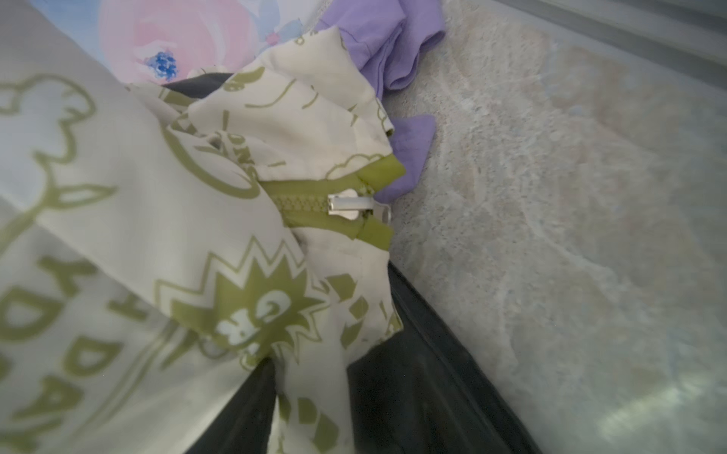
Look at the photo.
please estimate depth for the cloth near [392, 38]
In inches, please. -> 6.9 in
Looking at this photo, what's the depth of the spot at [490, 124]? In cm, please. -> 14.7 cm
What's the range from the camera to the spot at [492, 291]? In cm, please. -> 13.2 cm
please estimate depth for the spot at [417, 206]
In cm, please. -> 16.3 cm
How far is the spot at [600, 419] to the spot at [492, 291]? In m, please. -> 0.057 m
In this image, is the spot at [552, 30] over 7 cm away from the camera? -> Yes
